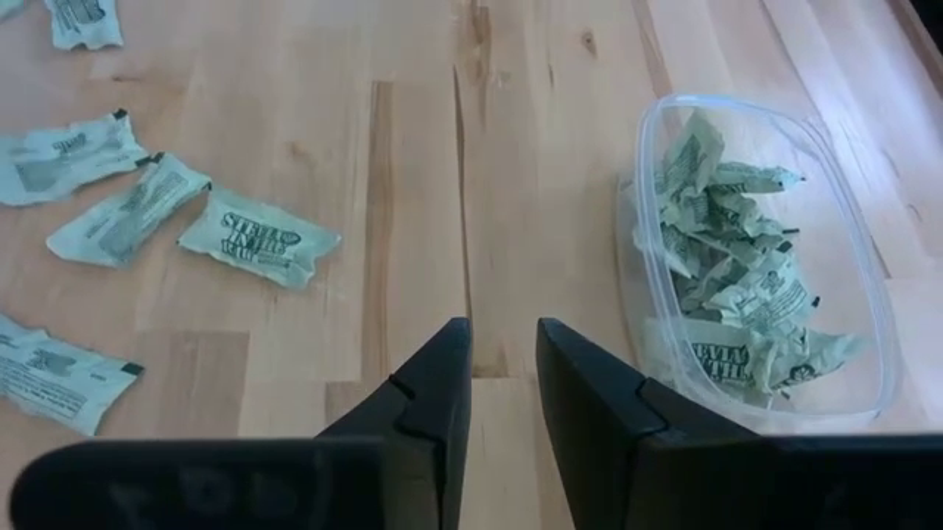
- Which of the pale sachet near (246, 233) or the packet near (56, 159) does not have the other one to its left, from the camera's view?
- the packet
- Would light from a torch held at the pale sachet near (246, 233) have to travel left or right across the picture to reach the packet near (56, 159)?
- left
